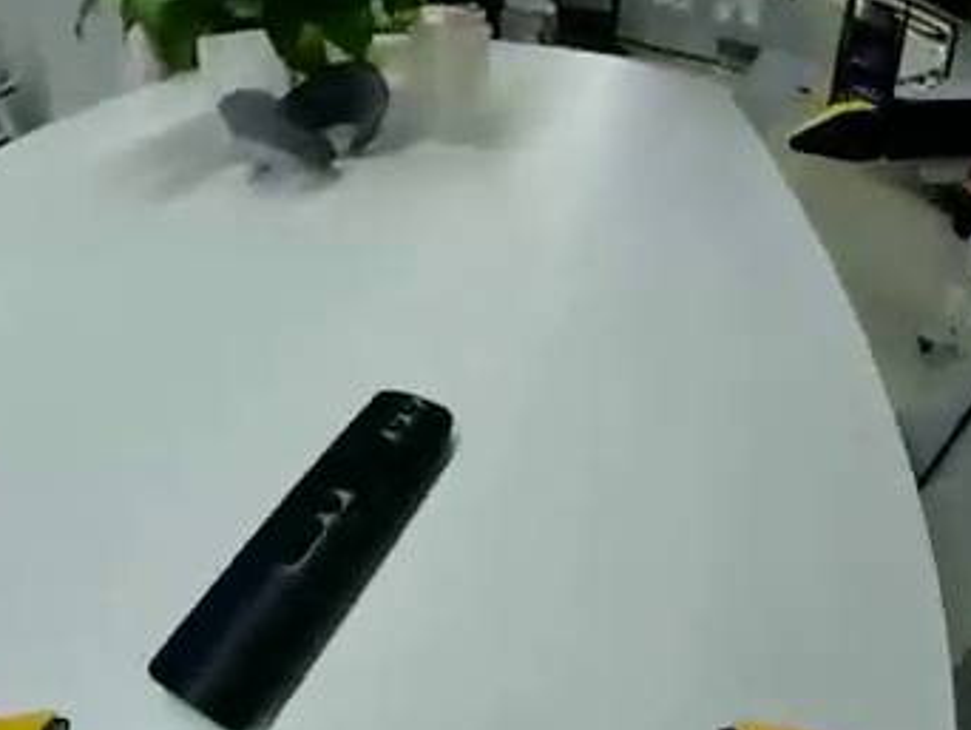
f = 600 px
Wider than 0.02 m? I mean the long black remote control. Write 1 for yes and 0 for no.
1
